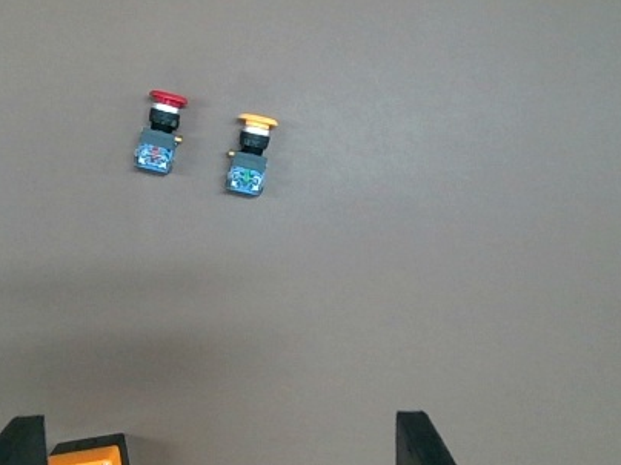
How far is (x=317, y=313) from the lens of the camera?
616 millimetres

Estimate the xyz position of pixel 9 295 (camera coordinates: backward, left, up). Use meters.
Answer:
(-0.580, 0.305, -0.064)

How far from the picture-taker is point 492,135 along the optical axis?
0.621m

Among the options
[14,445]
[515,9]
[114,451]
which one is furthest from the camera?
[515,9]

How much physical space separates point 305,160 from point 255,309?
0.160 m

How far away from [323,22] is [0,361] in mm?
476

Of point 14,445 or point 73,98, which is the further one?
point 73,98

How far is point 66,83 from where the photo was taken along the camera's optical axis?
571 mm

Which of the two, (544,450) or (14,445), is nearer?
(14,445)

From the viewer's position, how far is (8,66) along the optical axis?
56.4 centimetres

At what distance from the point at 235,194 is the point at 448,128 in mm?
226

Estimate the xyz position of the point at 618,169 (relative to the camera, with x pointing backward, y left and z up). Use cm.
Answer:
(-63.7, -31.7, 6.6)

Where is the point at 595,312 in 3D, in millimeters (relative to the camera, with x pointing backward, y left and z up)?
(-646, -294, -82)

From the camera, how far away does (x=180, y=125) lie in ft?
1.923

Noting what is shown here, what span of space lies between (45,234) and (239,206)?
19.8cm

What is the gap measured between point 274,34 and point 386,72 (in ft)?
0.393

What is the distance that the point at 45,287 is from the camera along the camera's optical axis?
1.915 feet

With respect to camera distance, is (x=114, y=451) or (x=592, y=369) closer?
(x=114, y=451)

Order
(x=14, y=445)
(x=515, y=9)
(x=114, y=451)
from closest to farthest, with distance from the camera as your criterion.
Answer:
(x=14, y=445), (x=114, y=451), (x=515, y=9)

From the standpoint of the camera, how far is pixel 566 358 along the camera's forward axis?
64.6cm

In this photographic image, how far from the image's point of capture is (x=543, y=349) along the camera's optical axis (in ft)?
2.109

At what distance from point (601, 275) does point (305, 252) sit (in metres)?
0.310

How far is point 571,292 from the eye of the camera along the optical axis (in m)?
0.641
